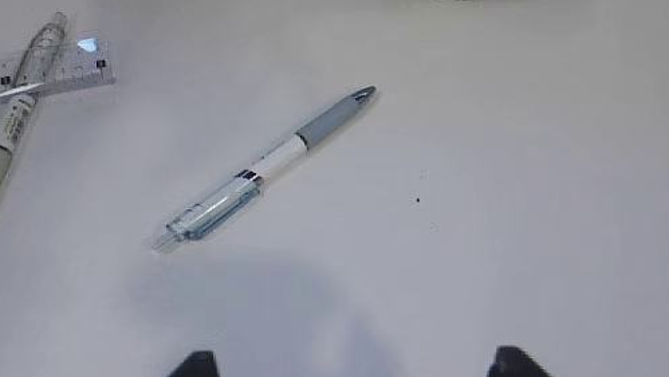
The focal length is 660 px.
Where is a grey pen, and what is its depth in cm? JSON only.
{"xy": [199, 220], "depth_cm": 32.7}
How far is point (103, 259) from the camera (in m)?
0.325
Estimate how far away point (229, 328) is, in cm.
31.3
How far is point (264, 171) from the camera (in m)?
0.341
